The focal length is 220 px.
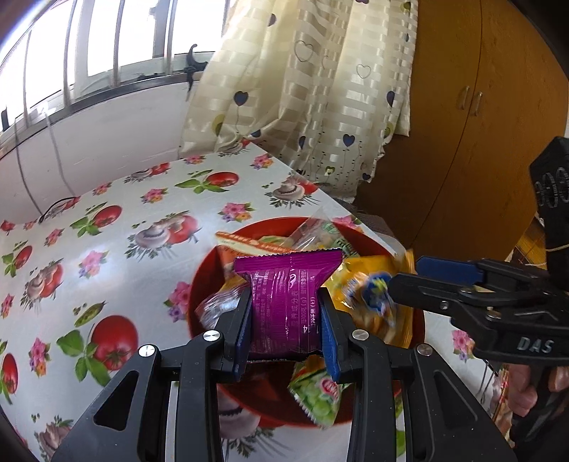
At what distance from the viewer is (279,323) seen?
9.9 cm

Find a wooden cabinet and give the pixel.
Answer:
(479, 160)

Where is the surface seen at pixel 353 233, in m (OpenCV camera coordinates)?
(0.083, -0.006, 0.248)

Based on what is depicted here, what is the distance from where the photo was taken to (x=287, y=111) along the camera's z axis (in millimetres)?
423

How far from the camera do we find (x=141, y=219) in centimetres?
30.6

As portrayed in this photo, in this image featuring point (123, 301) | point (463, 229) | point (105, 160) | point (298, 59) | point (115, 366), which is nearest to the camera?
point (115, 366)

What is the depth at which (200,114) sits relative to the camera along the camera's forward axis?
0.45 metres

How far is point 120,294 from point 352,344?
0.26 m

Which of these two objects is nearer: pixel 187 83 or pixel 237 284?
pixel 237 284

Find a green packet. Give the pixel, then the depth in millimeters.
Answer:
(320,395), 116 millimeters

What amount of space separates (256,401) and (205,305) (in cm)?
8.8

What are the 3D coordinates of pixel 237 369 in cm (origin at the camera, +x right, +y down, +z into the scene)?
(-1.6, 4.7, 6.7)

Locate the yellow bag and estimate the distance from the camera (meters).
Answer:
(370,302), 0.144 meters

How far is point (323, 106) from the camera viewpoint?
59.9 cm

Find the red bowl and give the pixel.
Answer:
(202, 284)

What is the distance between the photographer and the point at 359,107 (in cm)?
62.2

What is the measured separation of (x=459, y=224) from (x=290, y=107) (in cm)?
75.4

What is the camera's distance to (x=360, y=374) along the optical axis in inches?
2.55

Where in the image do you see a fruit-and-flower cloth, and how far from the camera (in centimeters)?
(117, 248), 25.4 centimeters

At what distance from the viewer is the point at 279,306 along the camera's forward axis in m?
0.10

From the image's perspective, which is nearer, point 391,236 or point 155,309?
point 155,309

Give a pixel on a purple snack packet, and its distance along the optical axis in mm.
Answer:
(288, 302), 103 mm

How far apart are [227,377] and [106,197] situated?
470 millimetres
